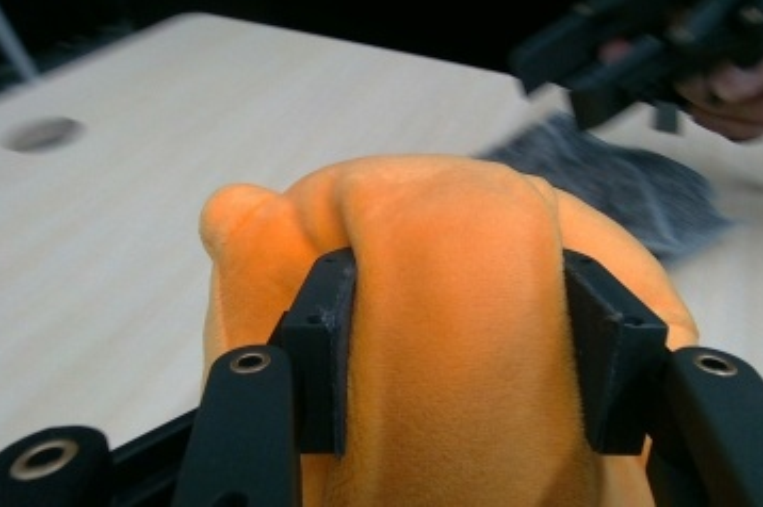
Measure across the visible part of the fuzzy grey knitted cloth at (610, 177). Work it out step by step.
Real size ≈ 13.3 cm
Edges: (527, 130), (716, 237)
Apparent size = sqrt((716 - 527)^2 + (237 - 130)^2) = 217 px
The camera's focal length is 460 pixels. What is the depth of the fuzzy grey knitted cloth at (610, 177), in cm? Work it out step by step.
Distance = focal length * real size / apparent size = 460 * 13.3 / 217 = 28.2 cm
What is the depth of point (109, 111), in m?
0.377
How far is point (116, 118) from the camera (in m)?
0.370
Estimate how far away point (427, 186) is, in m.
0.092
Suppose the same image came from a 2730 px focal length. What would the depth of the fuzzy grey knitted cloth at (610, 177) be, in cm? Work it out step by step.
Distance = focal length * real size / apparent size = 2730 * 13.3 / 217 = 167.3 cm
